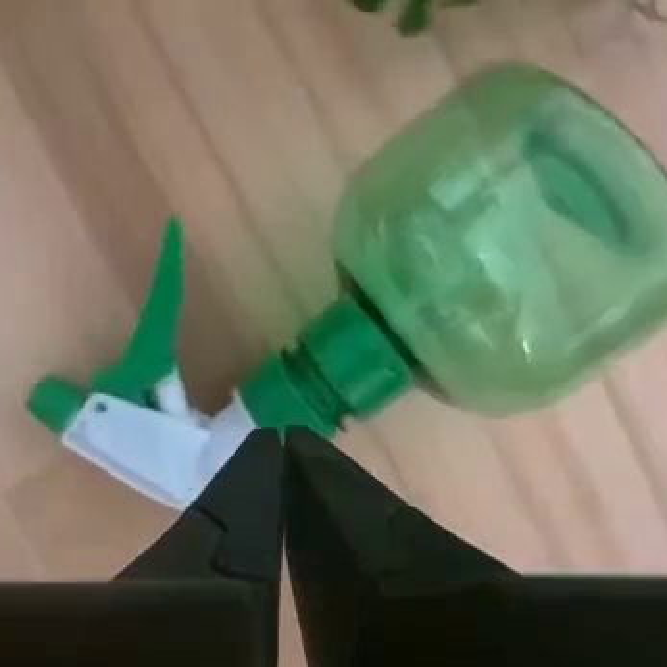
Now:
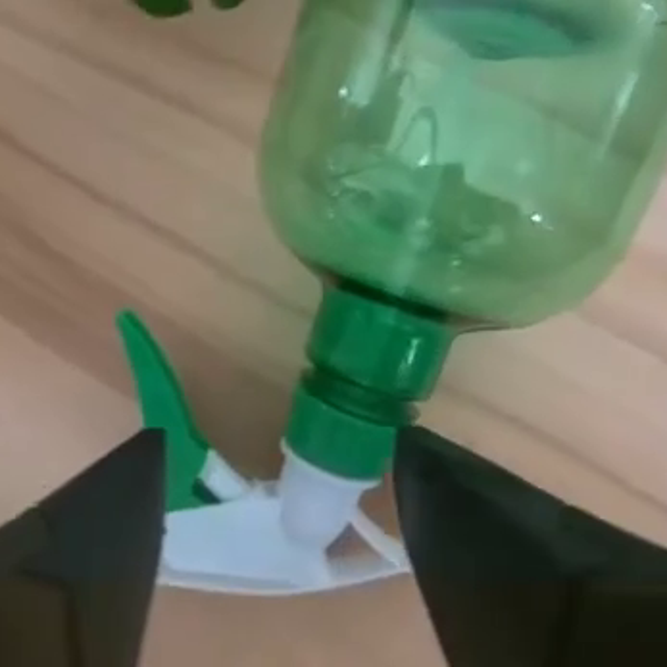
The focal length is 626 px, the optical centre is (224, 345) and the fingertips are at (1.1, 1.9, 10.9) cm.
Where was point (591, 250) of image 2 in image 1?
[529, 390]
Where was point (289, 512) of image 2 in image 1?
[212, 448]
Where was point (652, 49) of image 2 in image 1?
[652, 293]
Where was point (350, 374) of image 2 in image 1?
[322, 367]
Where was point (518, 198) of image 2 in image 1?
[520, 322]
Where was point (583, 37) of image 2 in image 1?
[624, 235]
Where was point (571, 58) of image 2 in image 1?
[606, 249]
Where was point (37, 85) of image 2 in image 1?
out of view
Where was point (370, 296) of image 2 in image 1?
[372, 317]
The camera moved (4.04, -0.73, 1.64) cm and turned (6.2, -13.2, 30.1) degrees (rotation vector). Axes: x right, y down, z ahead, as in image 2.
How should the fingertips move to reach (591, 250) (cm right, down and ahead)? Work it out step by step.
Match in image 1: (529, 390)
Lens distortion: small
Without the rotation = (529, 390) rotated by (-6.2, 13.2, -30.1) degrees = (723, 242)
Shift in x = 723 - 591 = 132 px
Pixels from centre = 723 - 224 = 499 px
Depth = (focal length * move right - pixels from centre * move ahead) / shift = (626 * 4.04 - 499 * 1.64) / 132 = (2529.04 - 818.36) / 132 = 1710.68 / 132 = 13.0 cm
Right of the camera = (x - centre x) * depth / focal length = (591 - 224) * 13.0 / 626 = 7.6 cm
Down from the camera = (y - centre y) * depth / focal length = (250 - 345) * 13.0 / 626 = -2.0 cm
From the fingertips = (right, down, depth) - fingertips = (7.6, -2.0, 13.0) - (1.1, 1.9, 10.9) = (6.5, -3.9, 2.1) cm
Is that point where the fingertips would close? no
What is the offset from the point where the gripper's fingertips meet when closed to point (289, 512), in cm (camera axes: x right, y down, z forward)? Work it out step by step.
Match in image 1: (212, 448)
Lens distortion: small
Without the rotation = (212, 448) rotated by (-6.2, 13.2, -30.1) degrees = (428, 474)
Shift in x = 428 - 289 = 139 px
Pixels from centre = 428 - 224 = 204 px
Depth = (focal length * move right - pixels from centre * move ahead) / shift = (626 * 4.04 - 204 * 1.64) / 139 = (2529.04 - 334.56) / 139 = 2194.48 / 139 = 15.8 cm
Right of the camera = (x - centre x) * depth / focal length = (289 - 224) * 15.8 / 626 = 1.6 cm
Down from the camera = (y - centre y) * depth / focal length = (512 - 345) * 15.8 / 626 = 4.2 cm
From the fingertips = (right, down, depth) - fingertips = (1.6, 4.2, 15.8) - (1.1, 1.9, 10.9) = (0.5, 2.3, 4.9) cm
Is that point where the fingertips would close? no
